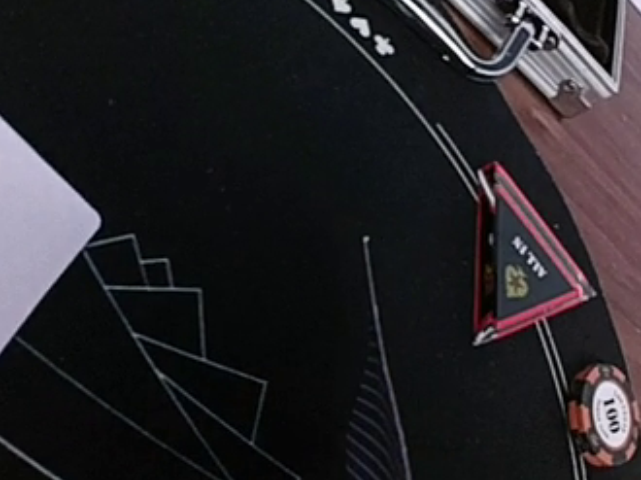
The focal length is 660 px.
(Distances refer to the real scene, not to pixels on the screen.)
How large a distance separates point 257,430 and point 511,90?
19.3 cm

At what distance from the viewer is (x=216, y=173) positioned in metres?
0.177

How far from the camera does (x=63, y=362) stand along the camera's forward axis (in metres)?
0.139

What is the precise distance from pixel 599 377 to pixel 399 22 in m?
0.156

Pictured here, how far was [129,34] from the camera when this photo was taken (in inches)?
6.88

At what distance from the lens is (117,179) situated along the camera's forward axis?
16.1 cm

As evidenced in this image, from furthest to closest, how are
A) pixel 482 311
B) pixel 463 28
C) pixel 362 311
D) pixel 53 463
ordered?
pixel 463 28, pixel 482 311, pixel 362 311, pixel 53 463

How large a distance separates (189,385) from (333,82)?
0.363 ft

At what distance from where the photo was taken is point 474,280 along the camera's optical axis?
0.221 m

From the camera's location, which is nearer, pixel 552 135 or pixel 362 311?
pixel 362 311

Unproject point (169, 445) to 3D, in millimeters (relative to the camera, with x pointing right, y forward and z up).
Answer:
(-36, 147, -48)

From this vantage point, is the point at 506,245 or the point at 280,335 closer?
the point at 280,335

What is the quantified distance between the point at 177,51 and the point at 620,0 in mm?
257

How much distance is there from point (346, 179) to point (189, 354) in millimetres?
77

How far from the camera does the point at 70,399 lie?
0.138m

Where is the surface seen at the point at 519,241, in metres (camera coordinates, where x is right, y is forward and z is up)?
(0.071, 0.228, -0.001)

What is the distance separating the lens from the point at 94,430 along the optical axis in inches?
5.42

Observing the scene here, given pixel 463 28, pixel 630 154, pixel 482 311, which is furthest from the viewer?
pixel 630 154

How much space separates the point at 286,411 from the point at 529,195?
0.466 ft

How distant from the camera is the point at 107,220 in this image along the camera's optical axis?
6.14 inches

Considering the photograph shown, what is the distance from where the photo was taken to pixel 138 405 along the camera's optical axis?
14.6 centimetres

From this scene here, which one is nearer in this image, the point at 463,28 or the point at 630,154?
the point at 463,28

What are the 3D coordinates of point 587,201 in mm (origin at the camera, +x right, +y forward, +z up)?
(123, 286, 17)
